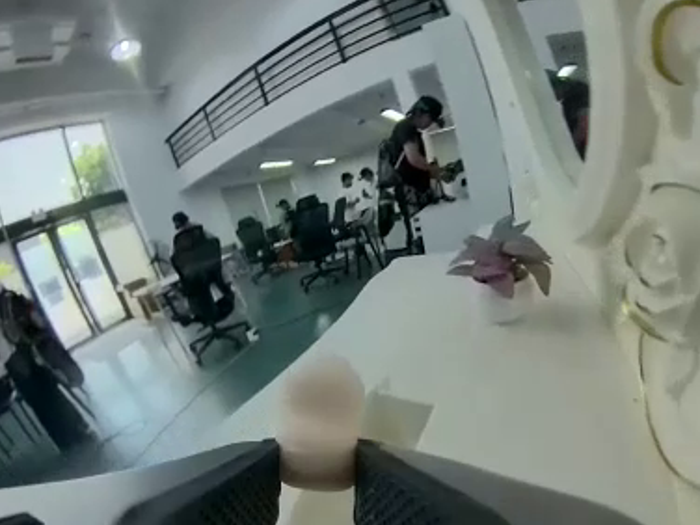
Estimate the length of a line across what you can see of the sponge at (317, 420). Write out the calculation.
Real span ≈ 3.4 cm
Opposite edges: (277, 418), (362, 424)
Span in the image = √((362 - 277)² + (424 - 418)²) = 85 px
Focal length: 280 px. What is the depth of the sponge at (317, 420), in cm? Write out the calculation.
Depth = focal length · real span / span in the image = 280 · 3.4 / 85 = 11.2 cm
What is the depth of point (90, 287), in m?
4.457
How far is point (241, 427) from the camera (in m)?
0.353
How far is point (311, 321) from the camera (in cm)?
260.9
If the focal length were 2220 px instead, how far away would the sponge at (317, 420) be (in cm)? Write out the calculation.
Depth = focal length · real span / span in the image = 2220 · 3.4 / 85 = 88.8 cm
